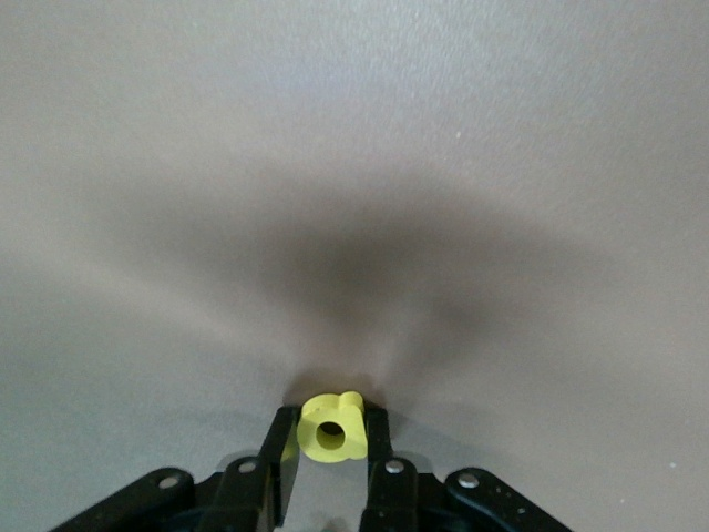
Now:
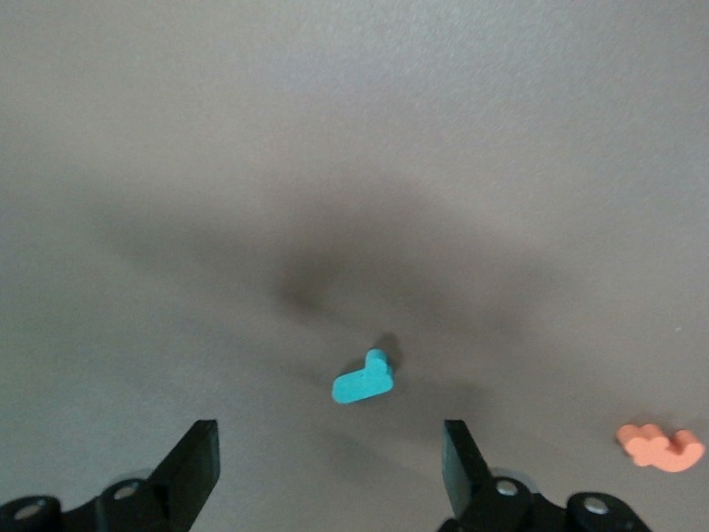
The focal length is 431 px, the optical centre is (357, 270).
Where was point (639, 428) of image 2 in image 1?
out of view
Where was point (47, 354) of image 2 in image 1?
out of view
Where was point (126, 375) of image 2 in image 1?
out of view
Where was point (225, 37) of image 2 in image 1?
[150, 278]
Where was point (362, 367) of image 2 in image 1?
out of view
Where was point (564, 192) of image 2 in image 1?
[495, 391]
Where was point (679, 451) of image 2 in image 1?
out of view
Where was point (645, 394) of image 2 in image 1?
out of view
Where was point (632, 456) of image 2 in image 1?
out of view
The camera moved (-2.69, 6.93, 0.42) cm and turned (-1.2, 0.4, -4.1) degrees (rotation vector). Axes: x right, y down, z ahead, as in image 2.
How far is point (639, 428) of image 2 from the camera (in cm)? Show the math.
Same point in image 1: out of view, so can't triangulate
Estimated depth: about 17.6 cm
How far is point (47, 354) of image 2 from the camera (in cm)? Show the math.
Same point in image 1: out of view, so can't triangulate
Estimated depth: about 18.1 cm
